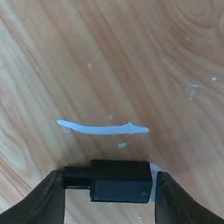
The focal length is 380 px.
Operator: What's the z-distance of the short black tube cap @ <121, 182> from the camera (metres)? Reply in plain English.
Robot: The short black tube cap @ <121, 182> lies at roughly 0.14m from the camera.
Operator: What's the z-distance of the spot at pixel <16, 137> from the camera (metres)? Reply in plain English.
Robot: The spot at pixel <16, 137> lies at roughly 0.14m from the camera.
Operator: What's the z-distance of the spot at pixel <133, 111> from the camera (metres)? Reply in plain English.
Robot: The spot at pixel <133, 111> lies at roughly 0.14m from the camera.
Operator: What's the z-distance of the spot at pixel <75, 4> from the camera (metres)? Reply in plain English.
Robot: The spot at pixel <75, 4> lies at roughly 0.12m from the camera.
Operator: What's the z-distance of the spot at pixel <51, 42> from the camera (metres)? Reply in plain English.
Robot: The spot at pixel <51, 42> lies at roughly 0.12m from the camera.
